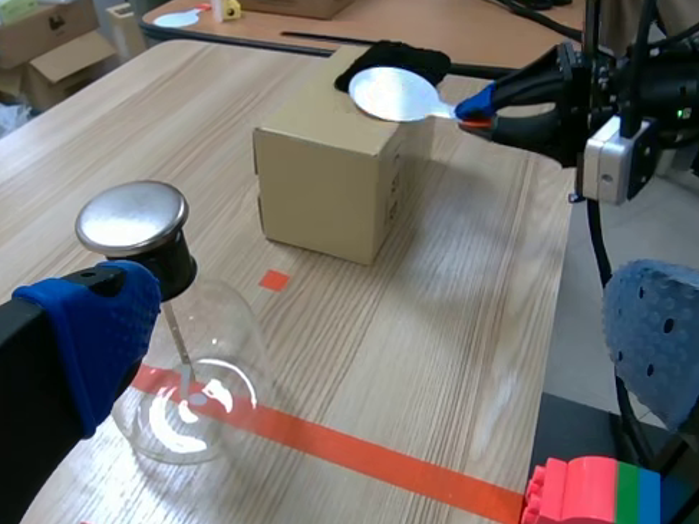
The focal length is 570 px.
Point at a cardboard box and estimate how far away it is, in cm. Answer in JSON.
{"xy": [338, 168], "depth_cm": 40.2}
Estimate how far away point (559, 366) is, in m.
1.249
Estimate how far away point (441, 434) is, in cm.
33.8
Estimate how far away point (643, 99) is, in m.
0.362
